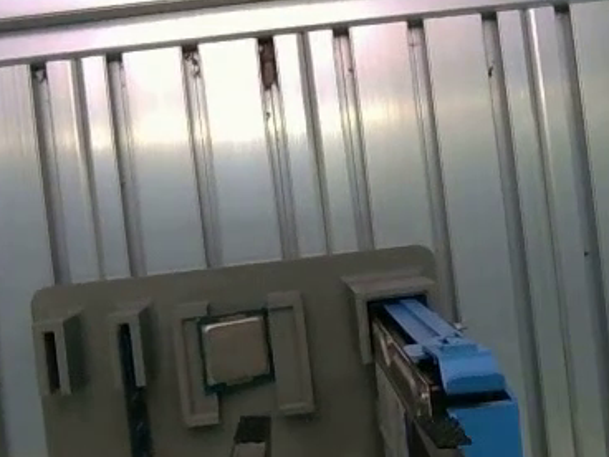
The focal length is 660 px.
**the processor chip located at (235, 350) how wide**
Around 32 mm across.

